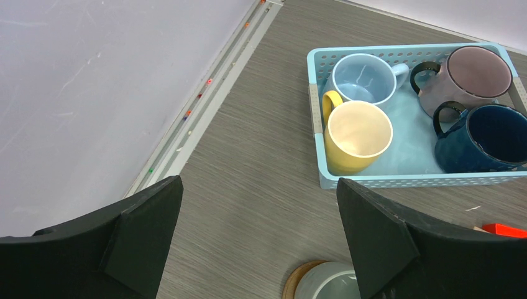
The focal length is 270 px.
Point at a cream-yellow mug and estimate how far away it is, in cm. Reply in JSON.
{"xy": [359, 129], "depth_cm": 34.4}
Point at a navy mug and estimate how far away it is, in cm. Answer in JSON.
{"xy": [491, 134], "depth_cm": 38.7}
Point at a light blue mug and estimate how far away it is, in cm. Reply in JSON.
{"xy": [366, 78], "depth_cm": 41.9}
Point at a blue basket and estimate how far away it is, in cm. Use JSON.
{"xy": [317, 134], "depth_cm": 35.2}
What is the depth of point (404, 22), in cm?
53.6
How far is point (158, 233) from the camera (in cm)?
11.7
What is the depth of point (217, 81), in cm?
51.6
